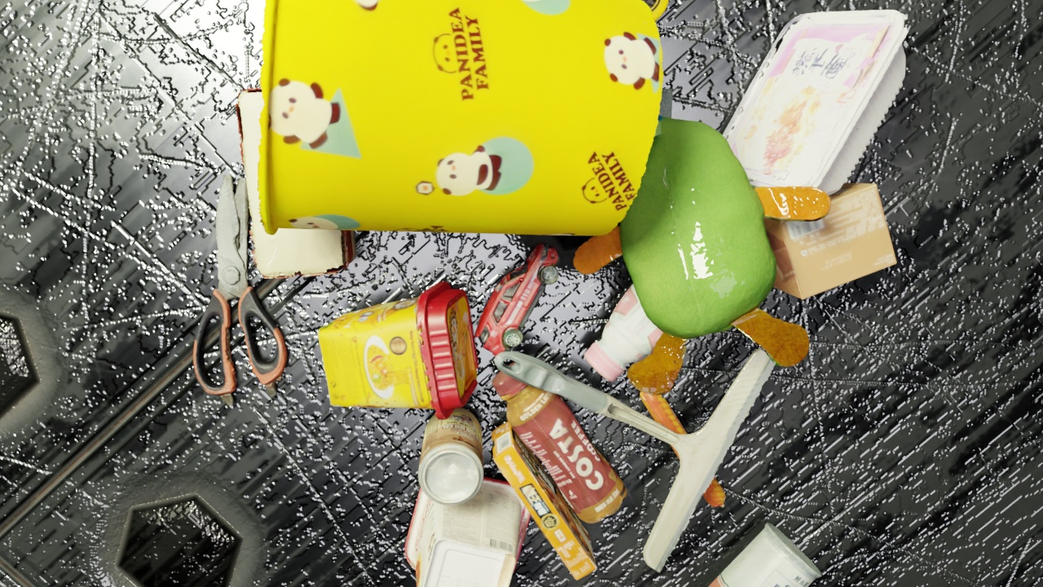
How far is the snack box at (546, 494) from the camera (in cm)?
74.6
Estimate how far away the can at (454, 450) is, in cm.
71.1
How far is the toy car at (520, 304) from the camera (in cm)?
72.1
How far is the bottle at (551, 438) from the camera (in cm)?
74.5
